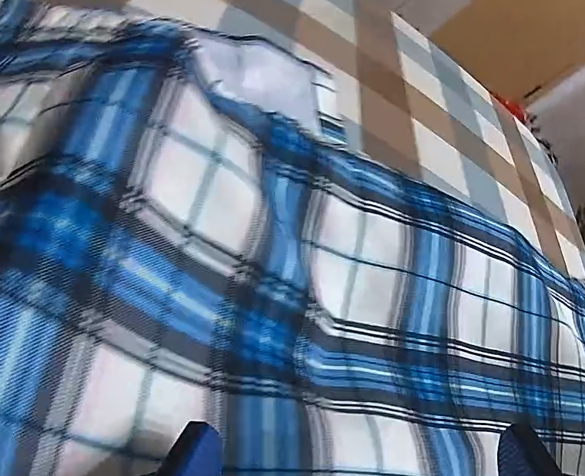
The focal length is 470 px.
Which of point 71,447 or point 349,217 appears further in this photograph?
point 349,217

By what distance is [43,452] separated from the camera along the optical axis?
0.092m

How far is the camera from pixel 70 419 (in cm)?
9.9

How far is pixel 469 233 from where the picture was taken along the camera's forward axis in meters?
0.226

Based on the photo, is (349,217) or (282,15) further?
(282,15)

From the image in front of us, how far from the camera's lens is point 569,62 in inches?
69.34

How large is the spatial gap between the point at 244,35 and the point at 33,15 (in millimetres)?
139

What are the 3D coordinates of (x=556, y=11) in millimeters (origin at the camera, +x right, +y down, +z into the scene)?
(1043, -997, 1588)

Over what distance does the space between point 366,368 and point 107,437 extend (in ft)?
0.343

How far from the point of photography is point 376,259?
196 mm

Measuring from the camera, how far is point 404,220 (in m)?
0.208

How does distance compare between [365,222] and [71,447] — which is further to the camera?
[365,222]

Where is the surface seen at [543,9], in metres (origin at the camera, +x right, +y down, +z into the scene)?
(0.981, -0.994, 1.600)

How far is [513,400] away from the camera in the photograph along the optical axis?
0.208 meters

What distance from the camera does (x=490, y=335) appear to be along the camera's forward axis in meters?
0.216

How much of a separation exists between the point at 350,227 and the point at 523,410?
0.130m

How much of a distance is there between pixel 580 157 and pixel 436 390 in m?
1.964
